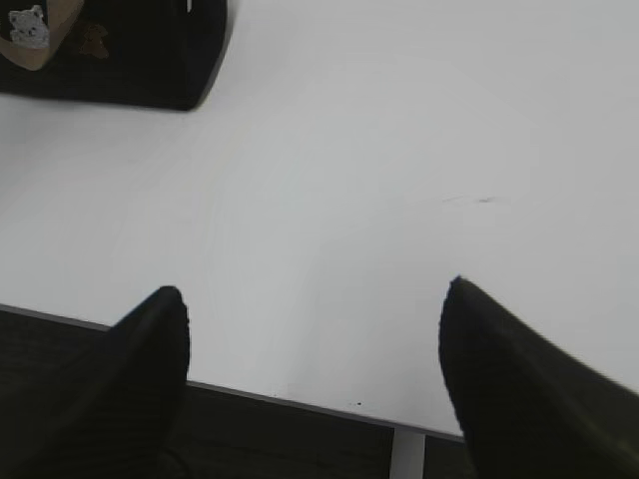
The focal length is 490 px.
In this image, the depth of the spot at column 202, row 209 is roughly 39.2 centimetres.
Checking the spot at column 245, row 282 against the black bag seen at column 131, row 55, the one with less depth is the spot at column 245, row 282.
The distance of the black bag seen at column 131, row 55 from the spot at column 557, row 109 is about 37.7 centimetres.
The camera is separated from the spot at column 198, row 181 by 40.6 centimetres.
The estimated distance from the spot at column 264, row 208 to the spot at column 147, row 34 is 17.1 centimetres.
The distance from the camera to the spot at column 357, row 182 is 40.5 centimetres.
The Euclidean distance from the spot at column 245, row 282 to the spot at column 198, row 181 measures 10.3 centimetres.
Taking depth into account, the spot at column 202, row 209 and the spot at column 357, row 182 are 12.8 centimetres apart.
